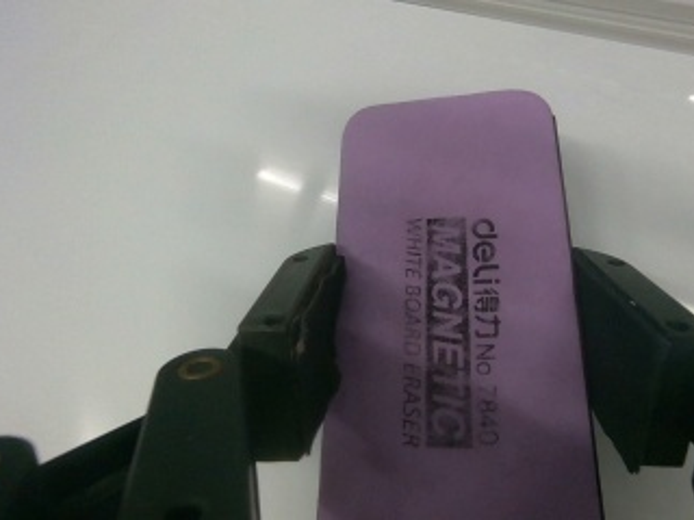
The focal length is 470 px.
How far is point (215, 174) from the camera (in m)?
0.15
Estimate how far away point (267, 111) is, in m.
0.16
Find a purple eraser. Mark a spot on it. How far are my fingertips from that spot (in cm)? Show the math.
Where the fingertips would meet: pixel (442, 287), depth ≈ 11.2 cm
Purple eraser: pixel (458, 440), depth ≈ 7.9 cm
Ahead = object depth − fingertip depth = 7.9 − 11.2 = -3.3 cm
Right of the fingertips ≈ 0.0 cm
Down from the fingertips ≈ 2.4 cm
Distance = √(ahead² + right² + down²) = √((-3.3)² + 0.0² + 2.4²) = 4.1 cm
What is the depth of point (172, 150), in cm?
15.6
